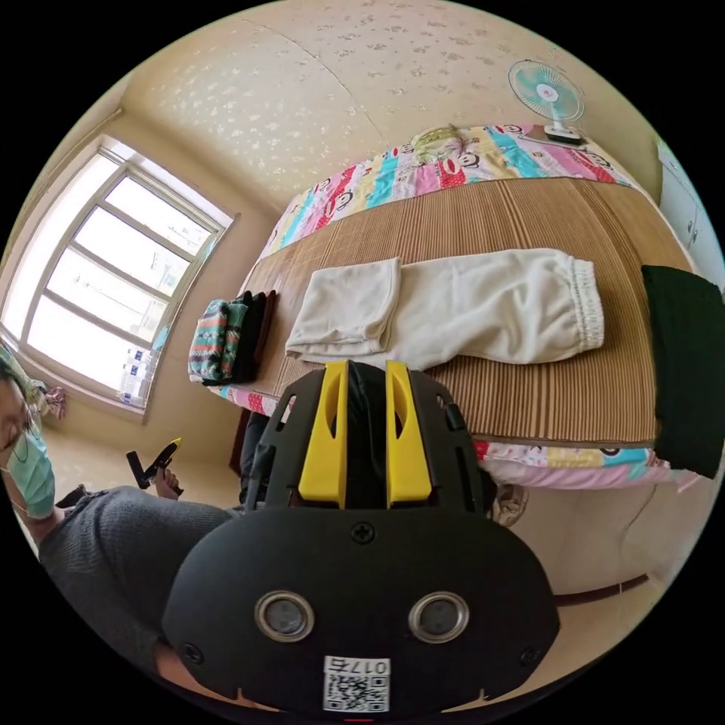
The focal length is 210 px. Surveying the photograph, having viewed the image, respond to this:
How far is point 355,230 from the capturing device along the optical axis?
783 mm

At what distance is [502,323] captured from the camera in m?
0.329

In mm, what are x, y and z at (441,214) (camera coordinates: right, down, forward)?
(258, -522, 569)

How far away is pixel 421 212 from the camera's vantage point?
623 millimetres

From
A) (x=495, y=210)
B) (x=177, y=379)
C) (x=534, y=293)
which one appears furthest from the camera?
(x=177, y=379)

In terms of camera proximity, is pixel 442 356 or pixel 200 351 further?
pixel 200 351

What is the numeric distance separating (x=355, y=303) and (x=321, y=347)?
151mm

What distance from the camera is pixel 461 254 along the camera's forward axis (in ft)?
1.580

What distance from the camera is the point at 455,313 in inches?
15.93

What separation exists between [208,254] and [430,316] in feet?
6.689

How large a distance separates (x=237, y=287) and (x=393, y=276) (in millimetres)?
1711

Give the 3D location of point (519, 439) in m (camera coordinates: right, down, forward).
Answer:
(0.276, 0.123, 0.304)

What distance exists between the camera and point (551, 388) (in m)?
0.295

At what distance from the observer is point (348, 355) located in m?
0.505

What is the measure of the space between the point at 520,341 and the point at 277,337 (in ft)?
2.590

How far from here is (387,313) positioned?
1.593ft

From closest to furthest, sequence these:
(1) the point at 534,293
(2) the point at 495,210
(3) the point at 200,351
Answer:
(1) the point at 534,293 < (2) the point at 495,210 < (3) the point at 200,351

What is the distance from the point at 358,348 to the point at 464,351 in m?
0.234

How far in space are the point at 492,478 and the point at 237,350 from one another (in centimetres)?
87.8

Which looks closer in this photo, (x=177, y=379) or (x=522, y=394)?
(x=522, y=394)

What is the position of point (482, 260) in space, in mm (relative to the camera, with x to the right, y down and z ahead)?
(271, -251, 406)

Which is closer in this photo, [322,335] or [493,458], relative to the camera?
[493,458]

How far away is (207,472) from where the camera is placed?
4.696 feet
